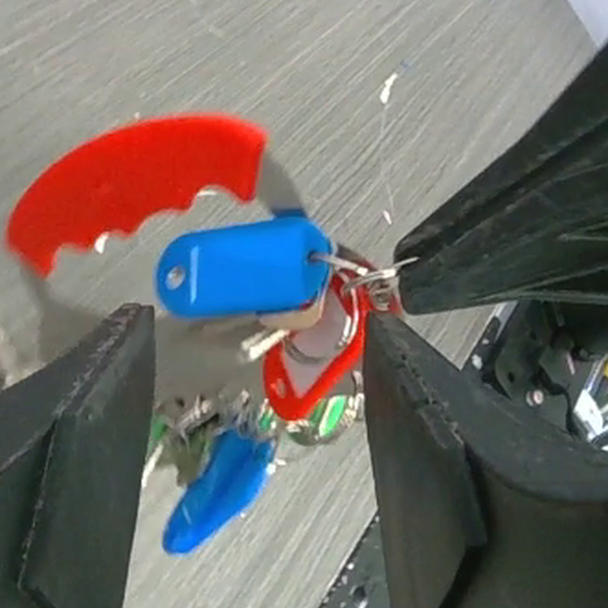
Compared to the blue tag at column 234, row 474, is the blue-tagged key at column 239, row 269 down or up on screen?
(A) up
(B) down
A

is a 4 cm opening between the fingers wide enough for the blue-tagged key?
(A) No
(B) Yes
B

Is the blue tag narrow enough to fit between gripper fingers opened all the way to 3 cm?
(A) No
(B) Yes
B

